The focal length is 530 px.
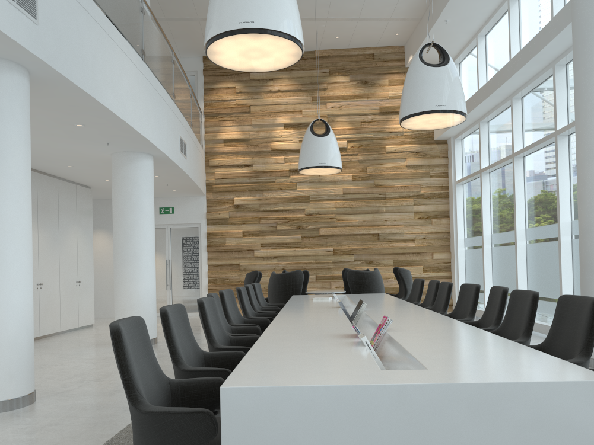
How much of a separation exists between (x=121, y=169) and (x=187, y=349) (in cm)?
575

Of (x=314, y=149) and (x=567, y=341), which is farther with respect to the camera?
(x=314, y=149)

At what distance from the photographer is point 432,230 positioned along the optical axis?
13.1 metres

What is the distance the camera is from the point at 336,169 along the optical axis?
1039cm

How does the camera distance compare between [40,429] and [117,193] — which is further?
[117,193]

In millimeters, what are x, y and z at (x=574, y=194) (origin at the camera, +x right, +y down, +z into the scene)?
(4181, -418, 7977)

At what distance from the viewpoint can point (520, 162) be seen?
9.75m

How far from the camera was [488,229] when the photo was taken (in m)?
11.2

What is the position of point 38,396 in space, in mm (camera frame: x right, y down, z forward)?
(-2510, 1690, 5004)

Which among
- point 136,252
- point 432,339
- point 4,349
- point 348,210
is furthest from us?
point 348,210

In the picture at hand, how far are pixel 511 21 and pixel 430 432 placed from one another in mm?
9825

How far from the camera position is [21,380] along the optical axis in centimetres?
461

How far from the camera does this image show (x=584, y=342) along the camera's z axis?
3.00 m

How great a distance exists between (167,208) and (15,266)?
9072 mm

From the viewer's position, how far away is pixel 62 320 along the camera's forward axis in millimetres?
10236

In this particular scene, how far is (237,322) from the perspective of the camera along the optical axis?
5696 mm

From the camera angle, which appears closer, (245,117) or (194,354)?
(194,354)

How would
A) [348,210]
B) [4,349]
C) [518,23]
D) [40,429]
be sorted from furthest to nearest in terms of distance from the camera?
1. [348,210]
2. [518,23]
3. [4,349]
4. [40,429]

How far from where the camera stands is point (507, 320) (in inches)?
165

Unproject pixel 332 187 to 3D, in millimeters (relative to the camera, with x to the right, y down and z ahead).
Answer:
(901, -879, 13402)

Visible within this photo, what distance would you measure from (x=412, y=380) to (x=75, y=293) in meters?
10.2

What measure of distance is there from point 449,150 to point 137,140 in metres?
8.15

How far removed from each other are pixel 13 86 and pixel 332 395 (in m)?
4.33
